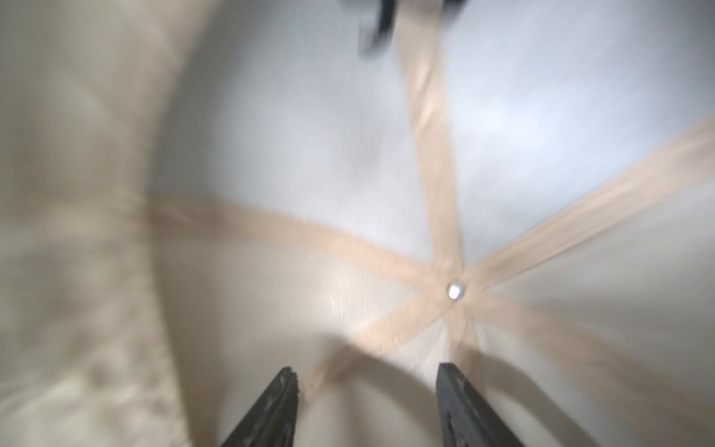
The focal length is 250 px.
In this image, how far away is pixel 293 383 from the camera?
0.09 meters

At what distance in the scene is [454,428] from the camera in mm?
77

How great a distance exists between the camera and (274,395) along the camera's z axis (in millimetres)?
79

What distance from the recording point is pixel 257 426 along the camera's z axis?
6.7cm

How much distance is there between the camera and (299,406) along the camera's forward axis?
12.3 centimetres

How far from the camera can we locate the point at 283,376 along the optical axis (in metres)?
0.09

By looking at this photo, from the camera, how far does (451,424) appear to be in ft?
0.26

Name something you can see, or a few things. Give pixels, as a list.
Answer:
- small metal button [454,291]
